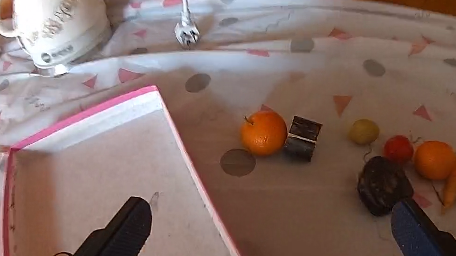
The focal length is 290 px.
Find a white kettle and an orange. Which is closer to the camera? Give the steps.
White kettle: pixel (61, 22), depth ≈ 30.2 cm
Orange: pixel (264, 131), depth ≈ 23.9 cm
Depths: 23.9 < 30.2
Answer: orange
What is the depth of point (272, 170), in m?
0.247
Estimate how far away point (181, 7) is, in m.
0.425
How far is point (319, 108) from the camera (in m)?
0.304
